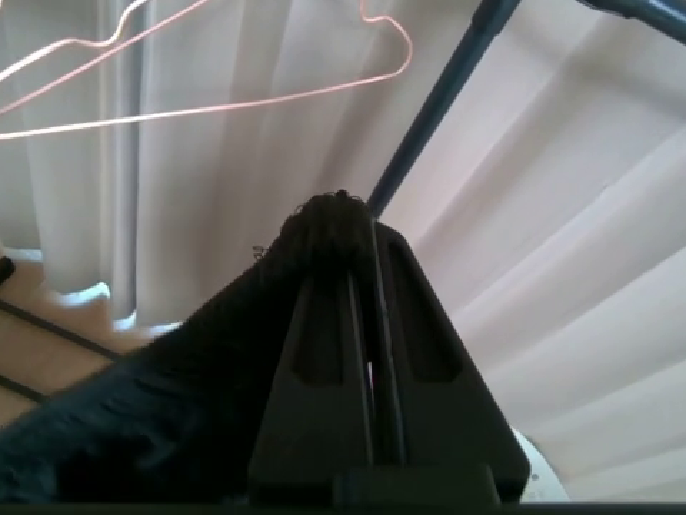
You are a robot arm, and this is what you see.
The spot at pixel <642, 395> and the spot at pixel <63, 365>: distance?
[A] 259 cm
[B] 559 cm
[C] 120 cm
C
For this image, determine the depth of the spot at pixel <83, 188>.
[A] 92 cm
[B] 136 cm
A
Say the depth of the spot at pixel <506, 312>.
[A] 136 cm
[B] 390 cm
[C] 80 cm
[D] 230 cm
C
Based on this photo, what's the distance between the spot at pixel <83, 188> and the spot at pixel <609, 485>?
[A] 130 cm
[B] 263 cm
A
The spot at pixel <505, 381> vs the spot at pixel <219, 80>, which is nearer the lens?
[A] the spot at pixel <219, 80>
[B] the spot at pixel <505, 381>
A
